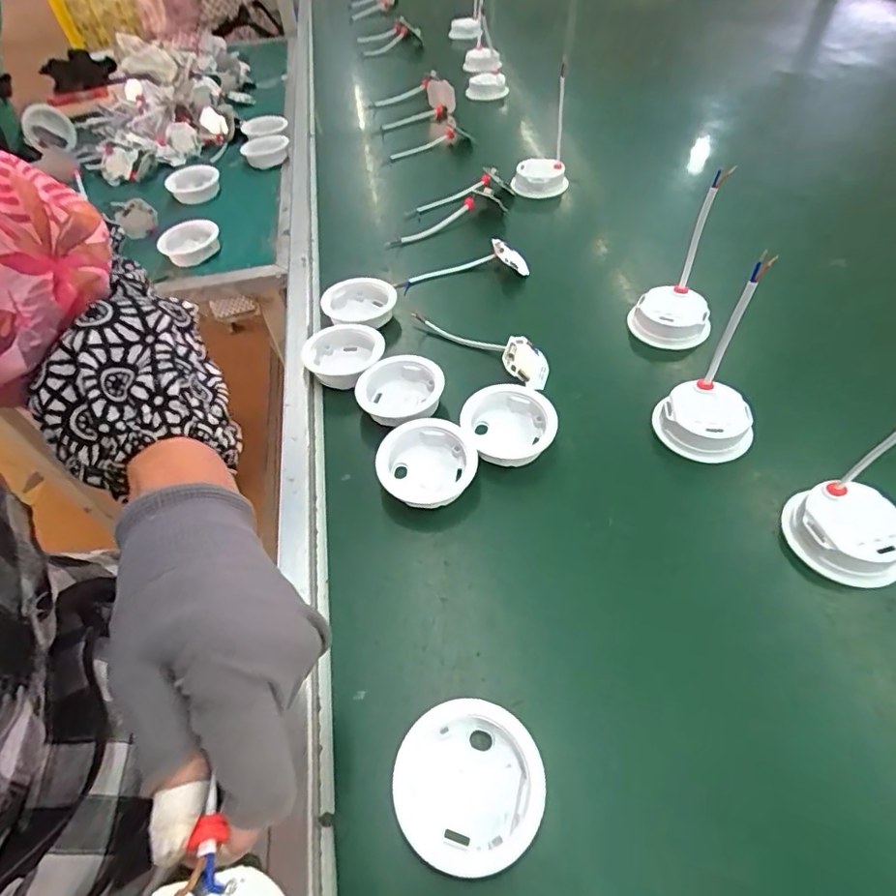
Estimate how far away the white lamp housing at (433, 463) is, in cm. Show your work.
Endpoints: (374, 461), (478, 461)
Actual size ≈ 7.8 cm
Apparent size = 478 - 374 = 104 px
Focal length ≈ 540 px
Depth = focal length * actual size / apparent size = 540 * 7.8 / 104 = 40.5 cm
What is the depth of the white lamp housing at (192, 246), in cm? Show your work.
Endpoints: (156, 244), (220, 244)
Actual size ≈ 7.8 cm
Apparent size = 220 - 156 = 64 px
Depth = focal length * actual size / apparent size = 540 * 7.8 / 64 = 65.8 cm
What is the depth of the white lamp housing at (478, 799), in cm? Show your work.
Endpoints: (468, 697), (468, 879)
Actual size ≈ 9.3 cm
Apparent size = 879 - 697 = 182 px
Depth = focal length * actual size / apparent size = 540 * 9.3 / 182 = 27.6 cm
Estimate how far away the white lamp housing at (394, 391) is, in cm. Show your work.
Endpoints: (354, 391), (443, 391)
Actual size ≈ 7.5 cm
Apparent size = 443 - 354 = 89 px
Depth = focal length * actual size / apparent size = 540 * 7.5 / 89 = 45.5 cm
